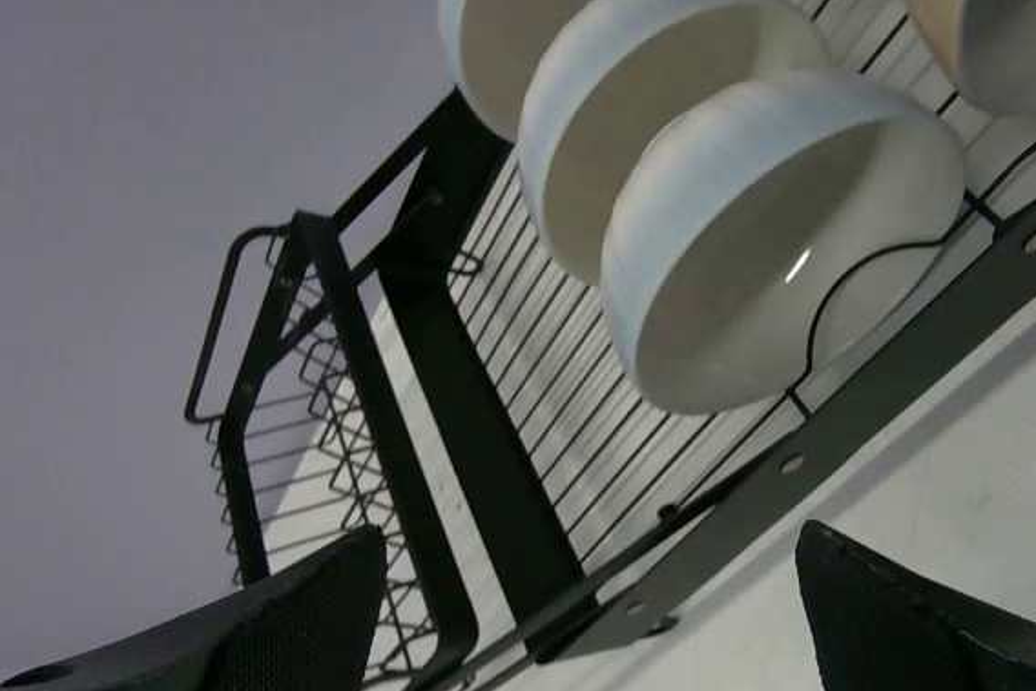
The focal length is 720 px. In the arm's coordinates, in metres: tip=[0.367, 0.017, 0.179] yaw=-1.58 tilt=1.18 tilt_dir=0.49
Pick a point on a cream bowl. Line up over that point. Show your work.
Cream bowl: at (633, 59)
Spot straight below the gripper: (941, 514)
Error right in the image ≈ -0.034 m
Error up in the image ≈ 0.139 m
Image right, in the arm's axes = (cos(yaw), sin(yaw)) = (cos(-1.58), sin(-1.58)) = (-0.009, -1.000)
Image up, in the arm's axes = (-sin(yaw), cos(yaw)) = (1.000, -0.009)
Move = error right × image right + error up × image up = -0.034 × (-0.009, -1.000) + 0.139 × (1.000, -0.009) = (0.139, 0.033) m
New position = tip + move = (0.367, 0.017) + (0.139, 0.033) = (0.506, 0.050) m
Distance to move = √(0.139² + 0.033²) = 0.143 m
Lined up already (within 0.02 m)? 0.143 ≥ 0.02, so no
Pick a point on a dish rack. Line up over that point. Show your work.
Dish rack: at (602, 505)
Spot straight below the gripper: (941, 514)
Error right in the image ≈ -0.179 m
Error up in the image ≈ 0.001 m
Image right, in the arm's axes = (cos(yaw), sin(yaw)) = (cos(-1.58), sin(-1.58)) = (-0.009, -1.000)
Image up, in the arm's axes = (-sin(yaw), cos(yaw)) = (1.000, -0.009)
Move = error right × image right + error up × image up = -0.179 × (-0.009, -1.000) + 0.001 × (1.000, -0.009) = (0.003, 0.179) m
New position = tip + move = (0.367, 0.017) + (0.003, 0.179) = (0.370, 0.196) m
Distance to move = √(0.003² + 0.179²) = 0.179 m
Lined up already (within 0.02 m)? 0.179 ≥ 0.02, so no
